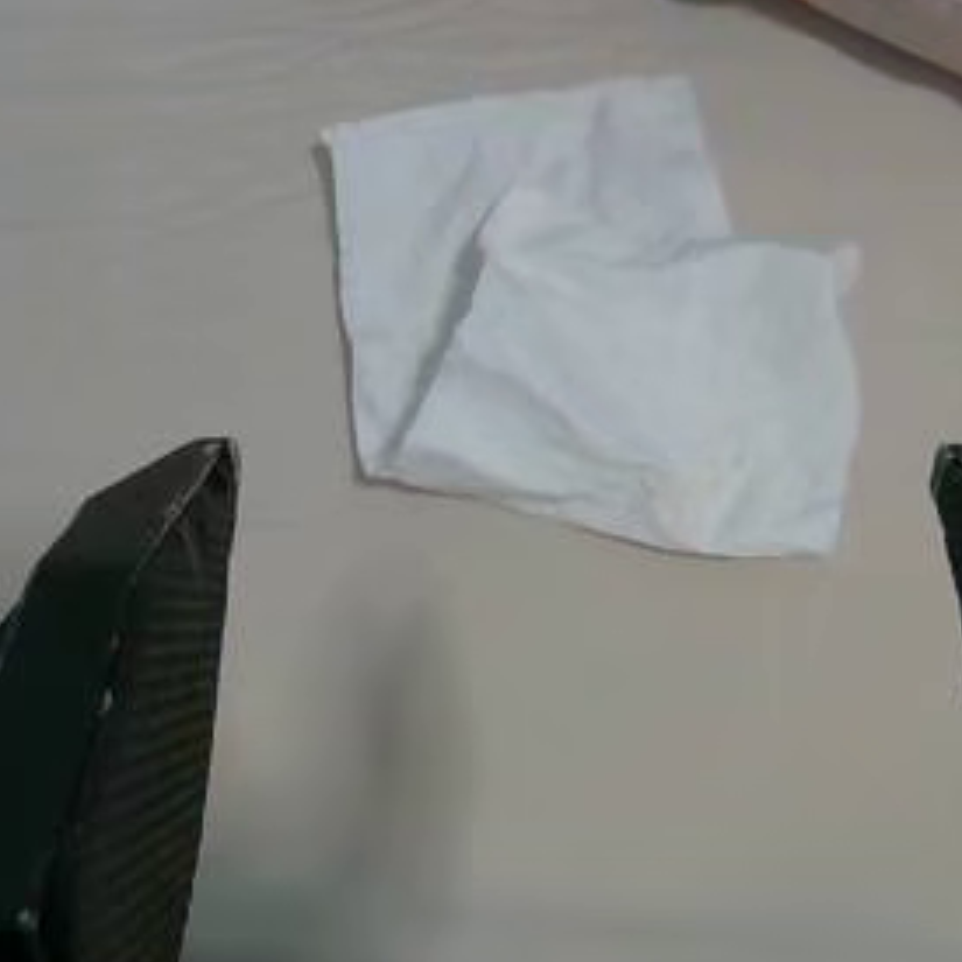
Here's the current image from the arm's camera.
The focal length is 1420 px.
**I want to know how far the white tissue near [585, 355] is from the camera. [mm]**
~320 millimetres.

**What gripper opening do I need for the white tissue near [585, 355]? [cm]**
~11.4 centimetres.

